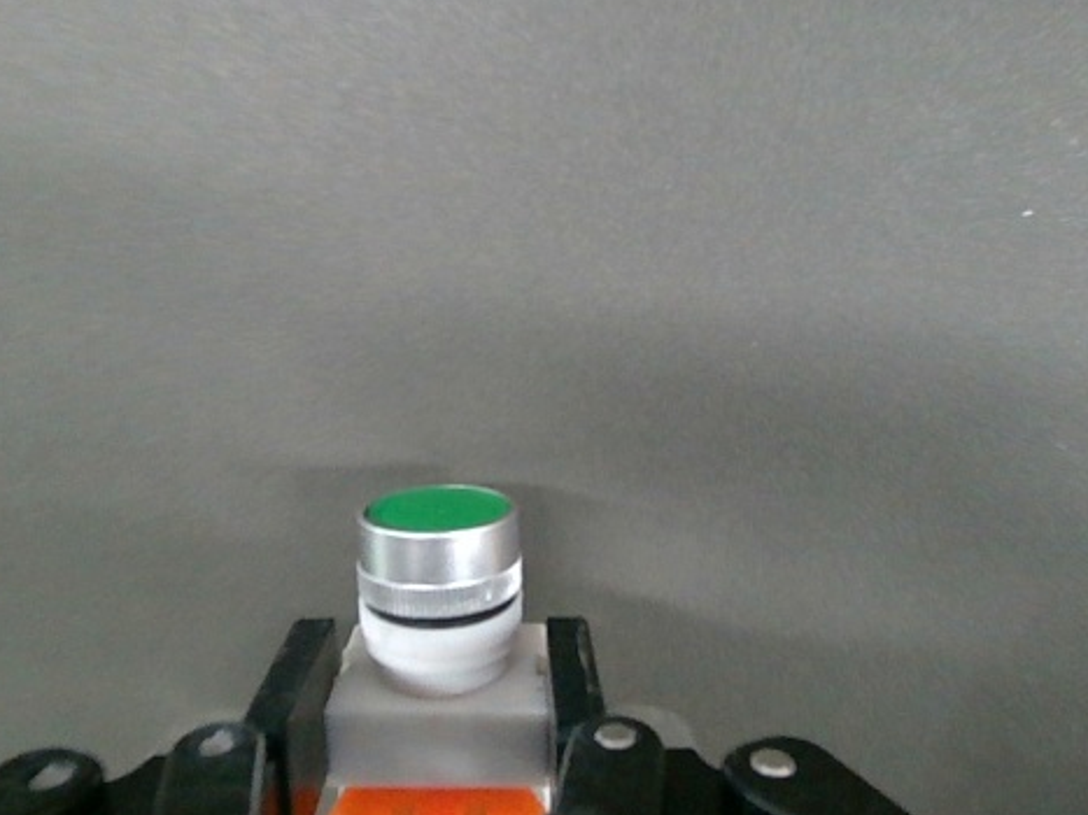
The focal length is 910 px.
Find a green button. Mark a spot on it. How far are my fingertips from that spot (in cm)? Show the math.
Where the fingertips would meet: pixel (442, 709), depth ≈ 16.4 cm
Green button: pixel (427, 508), depth ≈ 15.0 cm
Forward = object depth − fingertip depth = 15.0 − 16.4 = -1.4 cm
Right of the fingertips ≈ -0.1 cm
Down from the fingertips ≈ -3.9 cm
Total distance = √(forward² + right² + down²) = √((-1.4)² + (-0.1)² + (-3.9)²) = 4.1 cm
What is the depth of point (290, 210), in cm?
16.9
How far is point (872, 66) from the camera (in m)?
0.159
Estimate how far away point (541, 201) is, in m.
0.167
